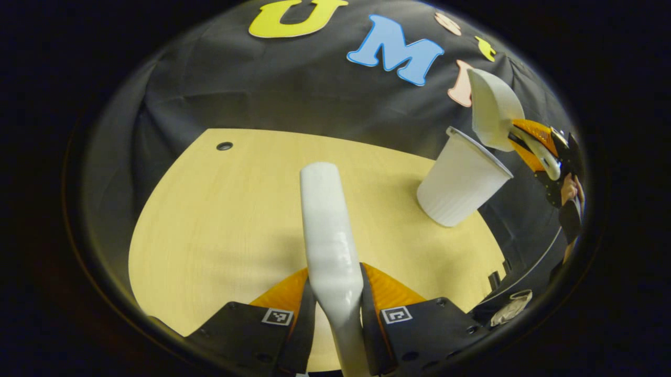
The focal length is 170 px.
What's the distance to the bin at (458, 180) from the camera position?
34.7 cm
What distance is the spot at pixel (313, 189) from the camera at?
14.7 cm
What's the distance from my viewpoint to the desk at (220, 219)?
27.8 cm
